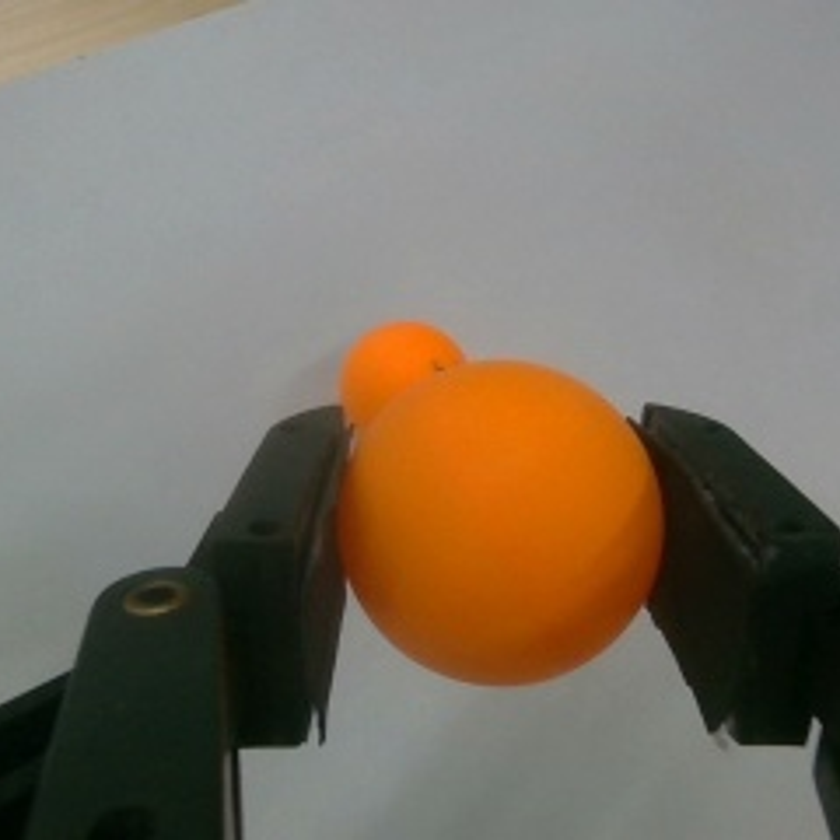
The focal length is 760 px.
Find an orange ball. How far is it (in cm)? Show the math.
Position in the image: (400, 351)
Opposite edges: (341, 395), (438, 331)
Size in pixels = √((438 − 341)² + (395 − 331)²) = 116 px
True size ≈ 3.3 cm
Depth = focal length × true size / size in pixels = 760 × 3.3 / 116 = 21.6 cm
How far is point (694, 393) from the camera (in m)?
0.266
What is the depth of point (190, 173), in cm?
30.0
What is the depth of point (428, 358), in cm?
21.3
